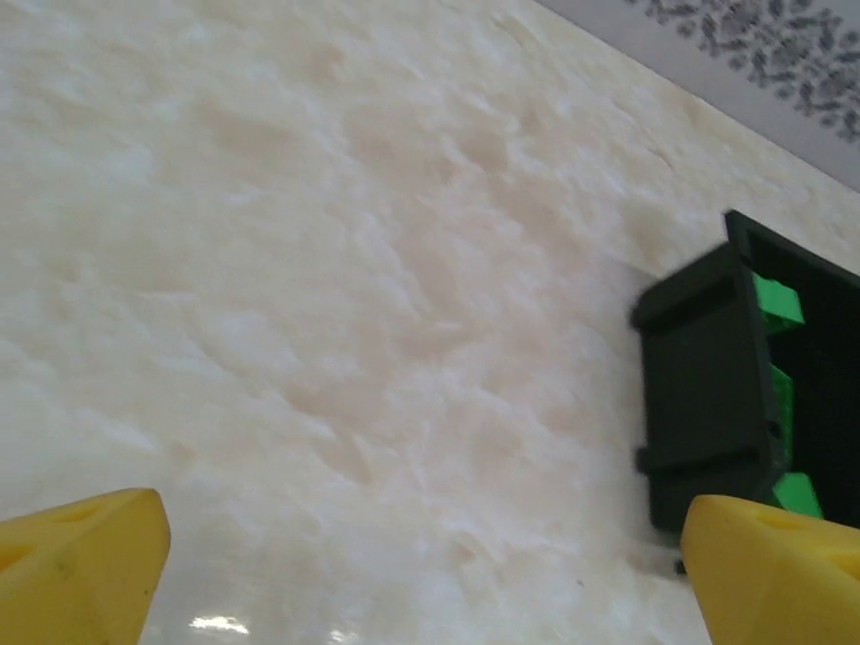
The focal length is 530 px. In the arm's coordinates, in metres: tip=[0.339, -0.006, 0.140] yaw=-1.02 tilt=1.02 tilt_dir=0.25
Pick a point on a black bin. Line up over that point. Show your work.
Black bin: at (708, 350)
Spot straight below the gripper: (276, 566)
Error right in the picture: about 0.194 m
Error up in the picture: about 0.106 m
Picture right, in the arm's axes = (cos(yaw), sin(yaw)) = (cos(-1.02), sin(-1.02)) = (0.523, -0.852)
Picture up, in the arm's axes = (-sin(yaw), cos(yaw)) = (0.852, 0.523)
Move = error right * picture right + error up * picture up = 0.194 * (0.523, -0.852) + 0.106 * (0.852, 0.523) = (0.192, -0.110) m
New position = tip + move = (0.339, -0.006) + (0.192, -0.110) = (0.531, -0.116) m
Distance to move = sqrt(0.192^2 + (-0.110)^2) = 0.221 m
Lined up already (within 0.02 m)? 0.221 >= 0.02, so no
